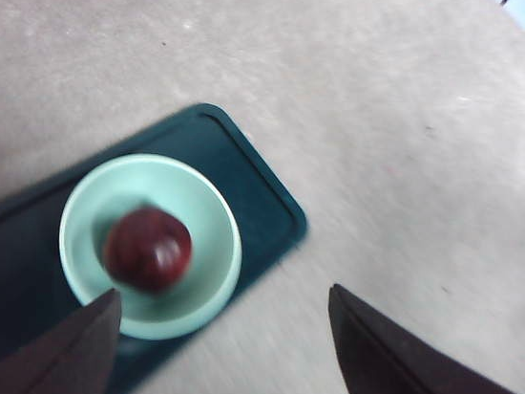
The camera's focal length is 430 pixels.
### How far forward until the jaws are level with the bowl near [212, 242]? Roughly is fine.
roughly 0.19 m

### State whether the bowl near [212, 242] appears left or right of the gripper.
left

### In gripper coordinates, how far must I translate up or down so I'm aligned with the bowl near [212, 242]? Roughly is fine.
down: 0.08 m

